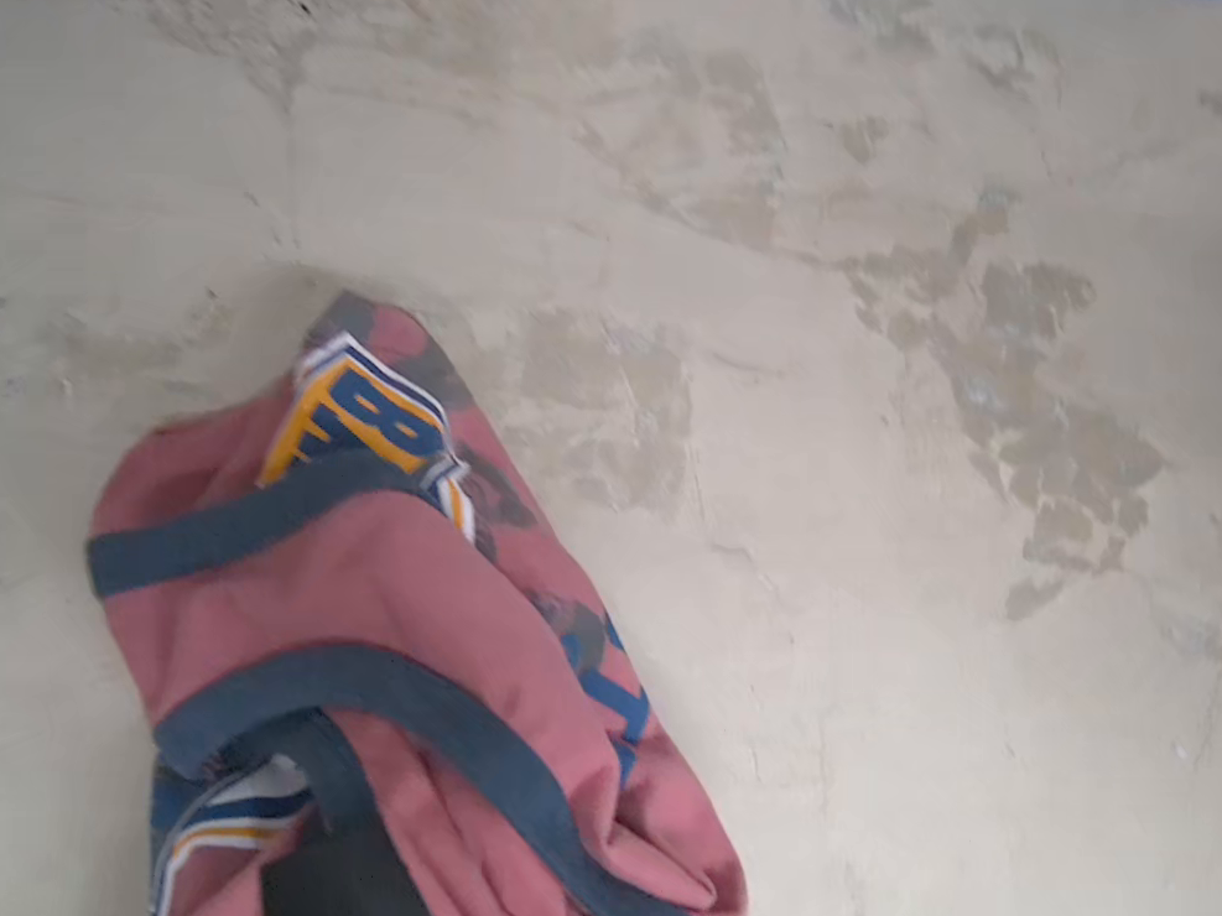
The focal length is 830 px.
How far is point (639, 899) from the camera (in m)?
0.223
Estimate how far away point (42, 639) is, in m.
0.293
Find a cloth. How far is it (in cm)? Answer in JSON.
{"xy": [372, 646], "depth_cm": 22.3}
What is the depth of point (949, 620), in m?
0.351
